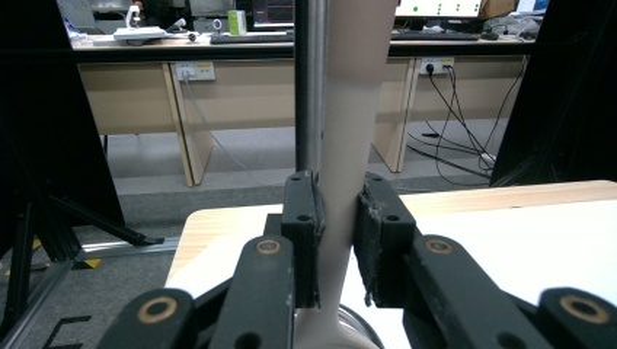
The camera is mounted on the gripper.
[request] Need the farther of the spot at (229, 133) and the spot at (178, 284) from the camera.
[reply] The spot at (229, 133).
[request] Need the farther of the spot at (271, 83) and the spot at (547, 150) from the camera.
[reply] The spot at (271, 83).
[request] Need the farther of the spot at (24, 162) and the spot at (131, 44) from the camera.
[reply] The spot at (131, 44).
[request] please estimate depth for the spot at (514, 243)
(Unit: m)
[reply] 0.44 meters.
